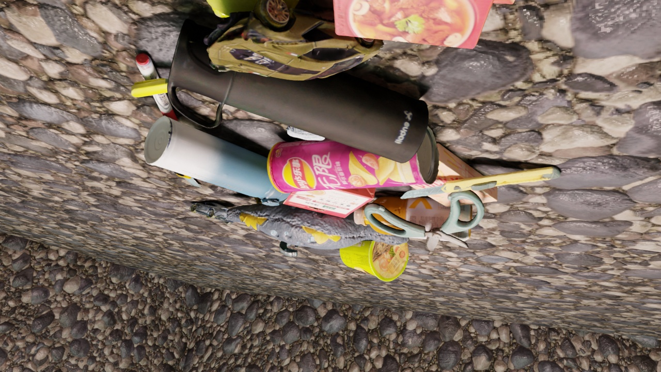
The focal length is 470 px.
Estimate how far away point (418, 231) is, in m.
0.690
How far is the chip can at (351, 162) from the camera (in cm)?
59.3
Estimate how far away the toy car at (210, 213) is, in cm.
103.8
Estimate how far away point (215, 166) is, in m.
0.627
